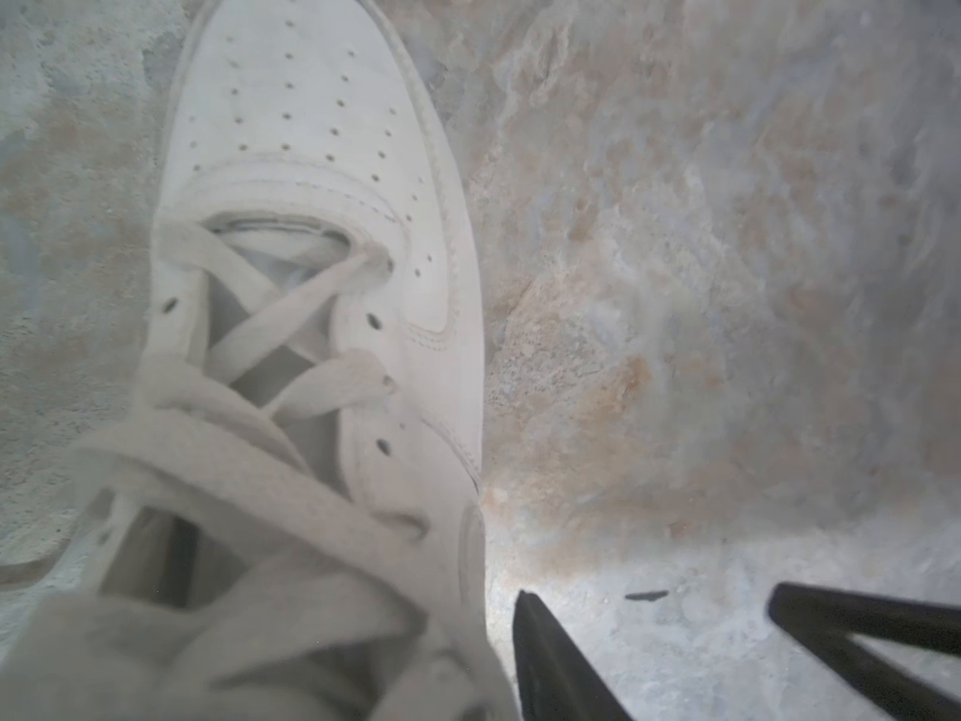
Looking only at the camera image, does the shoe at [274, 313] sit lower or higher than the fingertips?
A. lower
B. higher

B

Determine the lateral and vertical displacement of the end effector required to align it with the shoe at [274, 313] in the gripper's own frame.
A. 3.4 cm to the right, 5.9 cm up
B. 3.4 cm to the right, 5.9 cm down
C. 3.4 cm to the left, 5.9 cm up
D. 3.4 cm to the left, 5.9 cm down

C

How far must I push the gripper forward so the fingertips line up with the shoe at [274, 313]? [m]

0.025 m.

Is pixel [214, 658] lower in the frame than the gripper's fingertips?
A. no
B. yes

B

